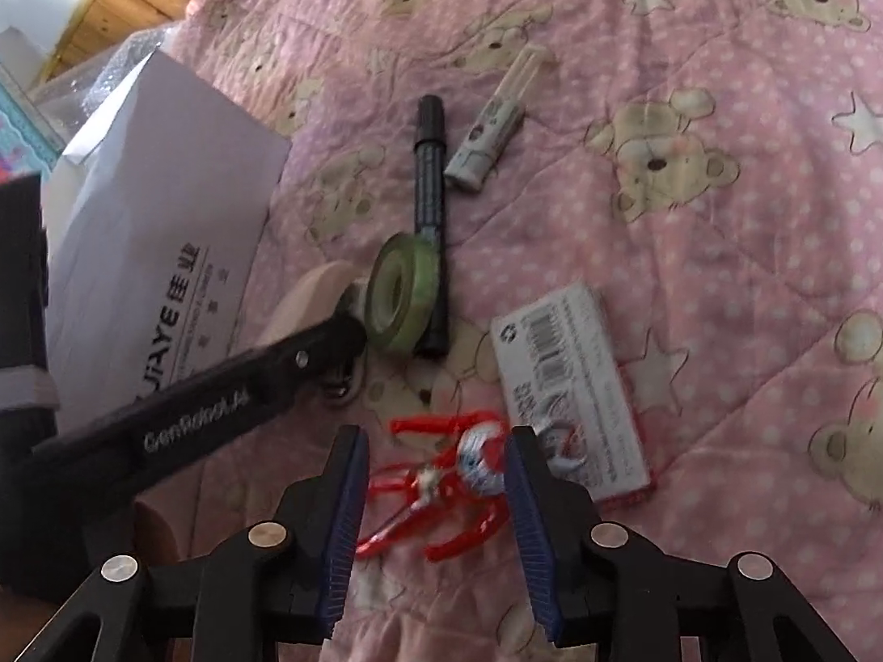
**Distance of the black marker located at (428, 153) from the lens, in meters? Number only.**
0.225

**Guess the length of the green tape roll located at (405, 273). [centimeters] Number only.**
4.6

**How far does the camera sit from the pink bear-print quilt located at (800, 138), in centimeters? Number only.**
13.4

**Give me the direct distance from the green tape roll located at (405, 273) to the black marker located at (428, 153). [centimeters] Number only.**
7.0

